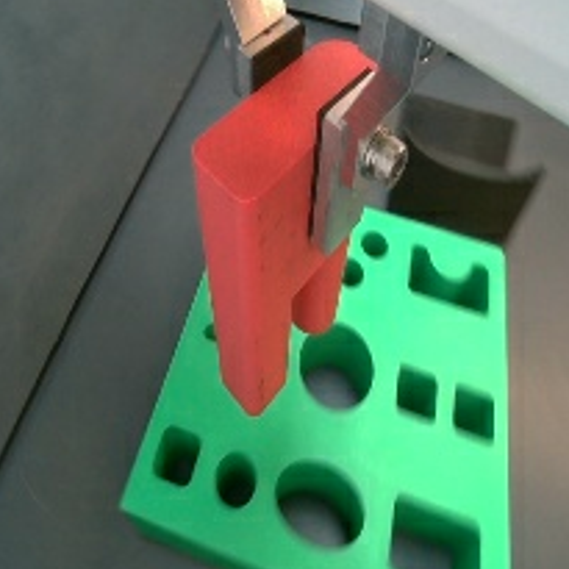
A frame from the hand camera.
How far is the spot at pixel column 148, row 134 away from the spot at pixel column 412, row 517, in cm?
distance from the spot at pixel column 148, row 134 to the spot at pixel column 412, row 517 is roughly 37.9 cm
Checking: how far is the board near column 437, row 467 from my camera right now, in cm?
In this image, the depth of the board near column 437, row 467 is roughly 28.0 cm.
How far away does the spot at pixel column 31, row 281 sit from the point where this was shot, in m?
From the lens, the spot at pixel column 31, row 281 is about 0.344 m away.
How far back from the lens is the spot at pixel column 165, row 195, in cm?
Relative to the camera, the spot at pixel column 165, row 195 sits at a depth of 43.9 cm.
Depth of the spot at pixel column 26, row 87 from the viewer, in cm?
In this image, the depth of the spot at pixel column 26, row 87 is roughly 35.8 cm.
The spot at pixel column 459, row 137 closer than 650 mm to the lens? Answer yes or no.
Yes
